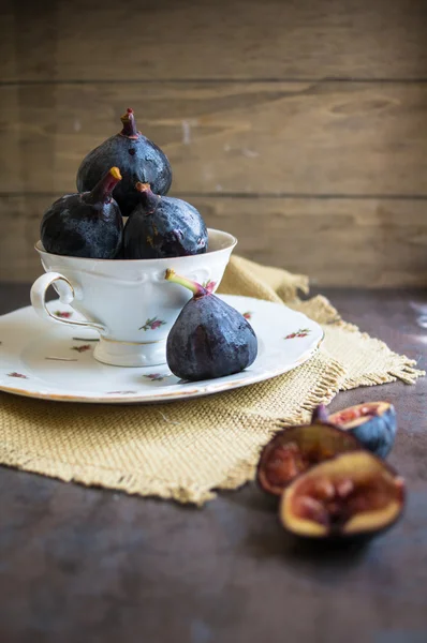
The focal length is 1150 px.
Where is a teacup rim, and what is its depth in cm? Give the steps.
Position in the image: (146, 262)
Opposite edges: (37, 251), (236, 244)
Size in pixels = sqrt((236 - 37)**2 + (251 - 244)**2) = 199 px
True size ~ 10.1 cm
Depth = focal length * true size / size in pixels = 1150 * 10.1 / 199 = 58.4 cm
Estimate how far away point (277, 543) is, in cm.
44.5
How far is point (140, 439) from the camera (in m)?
0.519
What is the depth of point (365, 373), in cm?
61.1
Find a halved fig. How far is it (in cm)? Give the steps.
Position in the image: (343, 498)
Opposite edges: (279, 512), (403, 484)
Size in pixels = sqrt((403 - 279)**2 + (512 - 484)**2) = 127 px
True size ~ 4.9 cm
Depth = focal length * true size / size in pixels = 1150 * 4.9 / 127 = 44.4 cm
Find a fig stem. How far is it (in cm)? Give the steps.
Position in the image: (186, 283)
Opposite edges: (165, 272), (207, 294)
Size in pixels = sqrt((207 - 165)**2 + (294 - 272)**2) = 47 px
True size ~ 2.3 cm
Depth = focal length * true size / size in pixels = 1150 * 2.3 / 47 = 56.3 cm
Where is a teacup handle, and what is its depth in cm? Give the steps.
Position in the image: (64, 299)
Opposite edges: (34, 282), (104, 331)
Size in pixels = sqrt((104 - 34)**2 + (331 - 282)**2) = 85 px
True size ~ 4.2 cm
Depth = focal length * true size / size in pixels = 1150 * 4.2 / 85 = 56.8 cm
